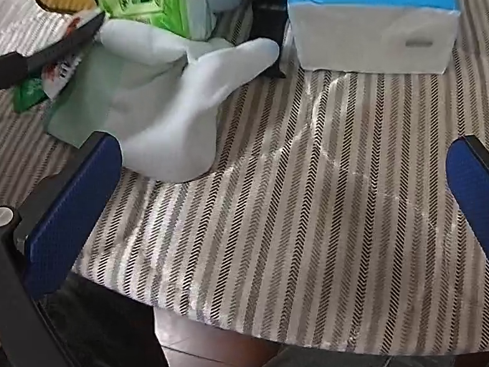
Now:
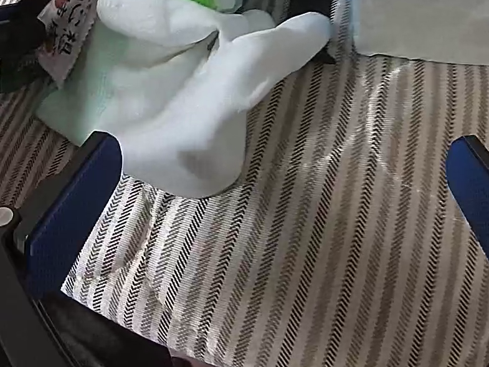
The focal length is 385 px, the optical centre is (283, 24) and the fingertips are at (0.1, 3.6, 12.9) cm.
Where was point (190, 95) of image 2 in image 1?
[169, 102]
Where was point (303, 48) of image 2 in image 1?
[254, 63]
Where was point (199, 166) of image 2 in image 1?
[180, 157]
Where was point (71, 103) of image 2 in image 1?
[78, 118]
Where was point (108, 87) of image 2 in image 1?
[107, 102]
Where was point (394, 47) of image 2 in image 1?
[329, 62]
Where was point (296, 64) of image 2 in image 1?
[249, 76]
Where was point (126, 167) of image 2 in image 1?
[125, 161]
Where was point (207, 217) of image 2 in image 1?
[188, 197]
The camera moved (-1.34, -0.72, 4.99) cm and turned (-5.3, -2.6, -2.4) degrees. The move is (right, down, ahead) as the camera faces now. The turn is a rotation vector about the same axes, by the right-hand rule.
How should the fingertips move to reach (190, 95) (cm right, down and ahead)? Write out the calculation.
Same point in image 1: (169, 102)
Lens distortion: small
Corrected for the turn = (169, 102) rotated by (5.3, 2.6, 2.4) degrees = (187, 60)
Disparity in y = 60 - 95 = -35 px
Pixels from centre = 60 - 24 = 36 px
Depth = (focal length * move down - pixels from centre * move ahead) / disparity = (385 * (-0.72) - 36 * 4.99) / (-35) = (-277.2 - 179.64) / (-35) = -456.84 / (-35) = 13.1 cm
Right of the camera ≈ -3.3 cm
Down from the camera ≈ 2.5 cm
Offset = (right, down, depth) - fingertips = (-3.3, 2.5, 13.1) - (0.1, 3.6, 12.9) = (-3.4, -1.1, 0.2) cm
If I closed now, would that point be between the fingertips? maybe
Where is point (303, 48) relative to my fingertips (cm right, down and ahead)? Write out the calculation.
Same point in image 1: (254, 63)
Lens distortion: small
Corrected for the turn = (254, 63) rotated by (5.3, 2.6, 2.4) degrees = (271, 26)
Disparity in x = 271 - 303 = -32 px
Pixels from centre = 271 - 283 = -12 px
Depth = (focal length * move right - pixels from centre * move ahead) / disparity = (385 * (-1.34) - (-12) * 4.99) / (-32) = (-515.9 - (-59.88)) / (-32) = -456.02 / (-32) = 14.3 cm
Right of the camera = (x - centre x) * depth / focal length = (303 - 283) * 14.3 / 385 = 0.7 cm
Down from the camera = (y - centre y) * depth / focal length = (48 - 24) * 14.3 / 385 = 0.9 cm
Offset = (right, down, depth) - fingertips = (0.7, 0.9, 14.3) - (0.1, 3.6, 12.9) = (0.6, -2.7, 1.4) cm
If I closed now, would that point be between the fingertips? no
